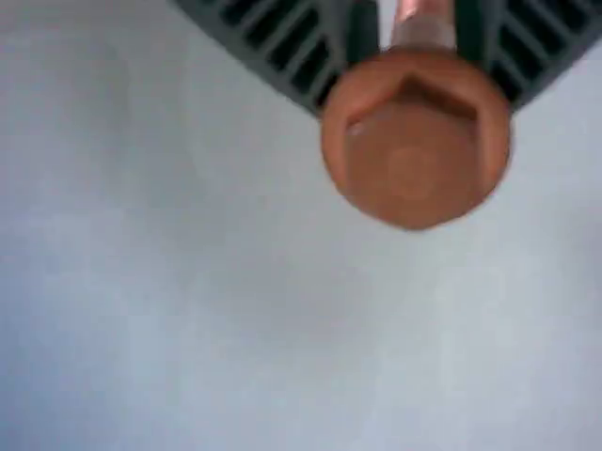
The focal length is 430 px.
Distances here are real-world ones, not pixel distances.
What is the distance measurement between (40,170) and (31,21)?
71 millimetres

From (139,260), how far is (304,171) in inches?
3.90

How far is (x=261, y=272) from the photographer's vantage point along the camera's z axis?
0.233 metres

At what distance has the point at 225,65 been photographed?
0.705 feet

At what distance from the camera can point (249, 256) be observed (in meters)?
0.231

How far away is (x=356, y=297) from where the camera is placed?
0.239m

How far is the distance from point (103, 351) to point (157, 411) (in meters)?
0.045

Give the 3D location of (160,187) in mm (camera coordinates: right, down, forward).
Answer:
(-68, -17, 222)

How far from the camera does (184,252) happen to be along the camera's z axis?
0.749ft

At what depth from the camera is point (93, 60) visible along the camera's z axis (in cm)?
21.0

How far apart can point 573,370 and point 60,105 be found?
32.3 centimetres

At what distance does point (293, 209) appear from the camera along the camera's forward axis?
0.751ft

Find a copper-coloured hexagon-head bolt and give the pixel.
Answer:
(414, 141)

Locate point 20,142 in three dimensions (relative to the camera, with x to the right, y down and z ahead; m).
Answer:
(-0.134, -0.038, 0.212)

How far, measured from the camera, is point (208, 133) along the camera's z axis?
22.0 cm
